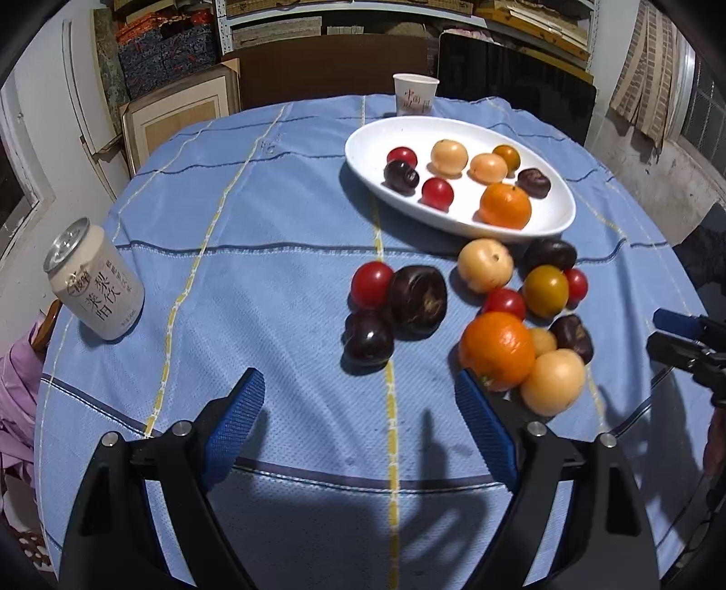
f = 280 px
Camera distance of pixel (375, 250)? 21.7 centimeters.
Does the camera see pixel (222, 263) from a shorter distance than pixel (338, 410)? No.
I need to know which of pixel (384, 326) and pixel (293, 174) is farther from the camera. Pixel (293, 174).
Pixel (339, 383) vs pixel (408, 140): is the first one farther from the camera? No.
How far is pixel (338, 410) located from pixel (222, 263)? 15.2 centimeters.
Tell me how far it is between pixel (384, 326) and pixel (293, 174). 21.9 centimeters.
